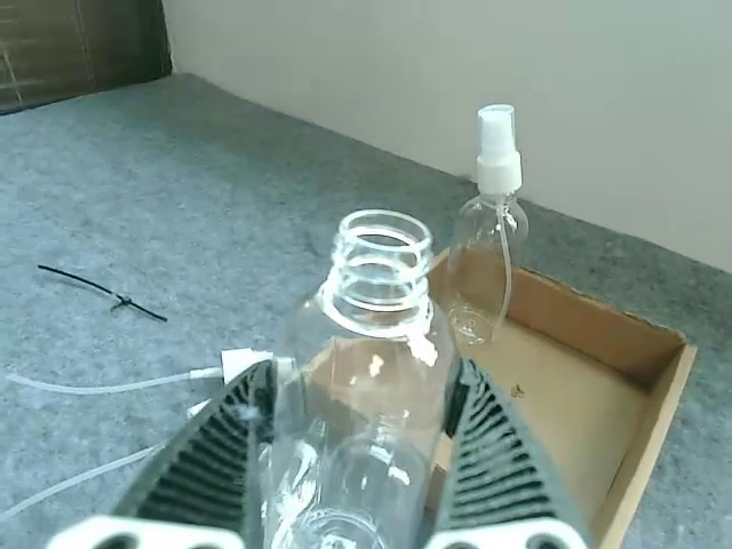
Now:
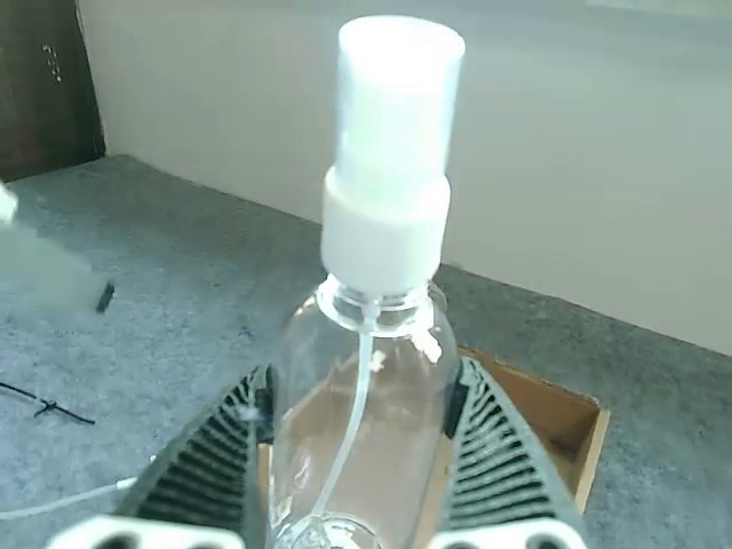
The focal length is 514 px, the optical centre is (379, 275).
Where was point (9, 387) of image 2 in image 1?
[88, 282]
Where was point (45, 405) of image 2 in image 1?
[120, 300]
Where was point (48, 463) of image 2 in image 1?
[123, 354]
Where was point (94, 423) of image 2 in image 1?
[166, 320]
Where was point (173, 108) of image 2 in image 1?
[241, 24]
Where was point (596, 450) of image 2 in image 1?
[678, 385]
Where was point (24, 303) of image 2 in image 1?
[98, 209]
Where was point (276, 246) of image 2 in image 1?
[340, 170]
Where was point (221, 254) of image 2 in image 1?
[286, 175]
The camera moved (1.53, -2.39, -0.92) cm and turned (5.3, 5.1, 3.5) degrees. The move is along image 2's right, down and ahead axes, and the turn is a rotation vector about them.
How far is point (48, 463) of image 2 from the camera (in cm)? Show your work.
Match in image 1: (123, 354)
Lens distortion: small
Corrected for the turn = (123, 354) rotated by (-5.3, -5.1, -3.5) degrees = (64, 427)
Shift in y = 427 - 463 = -36 px
Pixels from centre = 427 - 275 = 152 px
Depth = (focal length · move down - pixels from centre · move ahead) / shift = (514 · (-2.39) - 152 · (-0.92)) / (-36) = (-1228.46 - (-139.84)) / (-36) = -1088.62 / (-36) = 30.2 cm
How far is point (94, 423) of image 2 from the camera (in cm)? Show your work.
Match in image 1: (166, 320)
Lens distortion: small
Corrected for the turn = (166, 320) rotated by (-5.3, -5.1, -3.5) degrees = (112, 387)
Shift in y = 387 - 423 = -36 px
Pixels from centre = 387 - 275 = 112 px
Depth = (focal length · move down - pixels from centre · move ahead) / shift = (514 · (-2.39) - 112 · (-0.92)) / (-36) = (-1228.46 - (-103.04)) / (-36) = -1125.42 / (-36) = 31.3 cm
